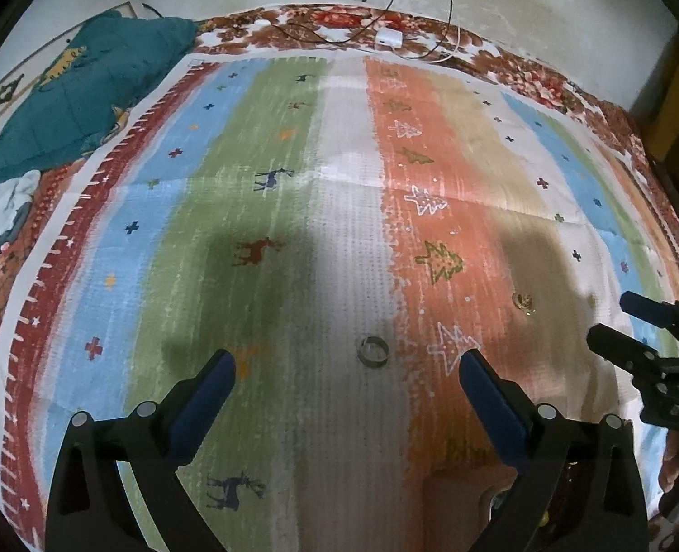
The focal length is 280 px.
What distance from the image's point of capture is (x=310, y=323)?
176mm

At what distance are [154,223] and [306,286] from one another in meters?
0.15

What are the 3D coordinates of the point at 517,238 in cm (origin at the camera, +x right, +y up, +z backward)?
(17.6, 3.7, -23.3)

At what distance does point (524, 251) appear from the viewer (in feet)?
0.74

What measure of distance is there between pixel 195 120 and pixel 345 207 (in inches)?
10.13

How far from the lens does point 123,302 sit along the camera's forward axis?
0.547 feet

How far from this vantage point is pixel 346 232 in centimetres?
21.4

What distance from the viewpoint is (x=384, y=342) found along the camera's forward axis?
0.17 metres

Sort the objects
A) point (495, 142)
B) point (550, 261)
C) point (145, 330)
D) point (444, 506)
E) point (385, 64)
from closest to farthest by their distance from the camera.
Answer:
point (444, 506), point (145, 330), point (550, 261), point (495, 142), point (385, 64)

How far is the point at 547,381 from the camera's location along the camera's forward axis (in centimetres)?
16.4

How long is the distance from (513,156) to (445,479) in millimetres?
397

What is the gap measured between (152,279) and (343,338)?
151 millimetres

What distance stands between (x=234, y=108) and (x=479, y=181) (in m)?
0.32

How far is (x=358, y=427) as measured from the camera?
0.476 ft

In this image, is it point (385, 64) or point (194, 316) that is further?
point (385, 64)

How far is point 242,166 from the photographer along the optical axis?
0.25 metres

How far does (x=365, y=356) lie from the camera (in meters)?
0.17

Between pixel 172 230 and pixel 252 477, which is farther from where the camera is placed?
pixel 172 230

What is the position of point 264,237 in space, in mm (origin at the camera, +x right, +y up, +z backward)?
(-57, 29, -205)

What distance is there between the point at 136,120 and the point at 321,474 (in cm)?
50.2

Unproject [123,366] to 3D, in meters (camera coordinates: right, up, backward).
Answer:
(-0.152, -0.063, -0.144)

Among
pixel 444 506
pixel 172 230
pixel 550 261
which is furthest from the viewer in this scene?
pixel 550 261
